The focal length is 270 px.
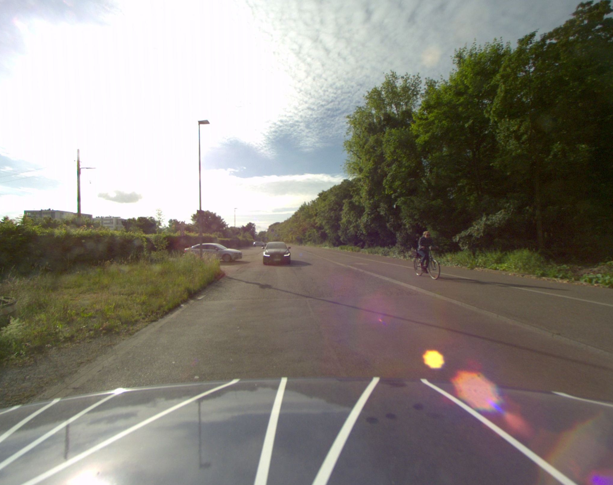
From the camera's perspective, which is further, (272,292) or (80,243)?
(80,243)

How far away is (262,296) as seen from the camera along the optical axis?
8247mm

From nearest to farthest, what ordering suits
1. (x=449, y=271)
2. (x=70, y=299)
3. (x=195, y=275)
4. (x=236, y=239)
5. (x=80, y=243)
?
(x=70, y=299) < (x=449, y=271) < (x=195, y=275) < (x=80, y=243) < (x=236, y=239)

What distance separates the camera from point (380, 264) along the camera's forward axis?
12167mm

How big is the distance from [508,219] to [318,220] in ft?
128

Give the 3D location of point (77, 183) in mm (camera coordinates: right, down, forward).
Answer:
(-16240, -4136, 17927)

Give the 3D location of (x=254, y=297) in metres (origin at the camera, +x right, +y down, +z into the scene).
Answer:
(-1.59, 1.65, 8.09)

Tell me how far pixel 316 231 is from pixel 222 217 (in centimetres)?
2541

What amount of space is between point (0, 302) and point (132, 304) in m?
2.33

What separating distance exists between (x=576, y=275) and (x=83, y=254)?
18493 mm

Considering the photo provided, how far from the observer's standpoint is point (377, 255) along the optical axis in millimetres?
17879

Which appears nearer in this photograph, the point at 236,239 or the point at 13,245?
the point at 13,245

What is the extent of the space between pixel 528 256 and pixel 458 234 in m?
5.30

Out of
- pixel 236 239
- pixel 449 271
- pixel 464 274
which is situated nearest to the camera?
pixel 464 274

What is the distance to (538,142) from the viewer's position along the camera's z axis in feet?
44.9

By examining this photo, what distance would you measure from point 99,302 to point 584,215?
1923 cm

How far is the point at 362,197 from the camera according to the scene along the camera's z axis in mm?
26478

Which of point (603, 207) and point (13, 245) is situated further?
point (603, 207)

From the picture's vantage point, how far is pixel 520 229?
1470 cm

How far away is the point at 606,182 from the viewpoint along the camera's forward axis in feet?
44.9

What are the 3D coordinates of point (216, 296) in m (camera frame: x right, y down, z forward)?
(-2.84, 1.70, 8.29)

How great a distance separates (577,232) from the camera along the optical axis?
13.2 metres

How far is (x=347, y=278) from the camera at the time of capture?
8869 millimetres
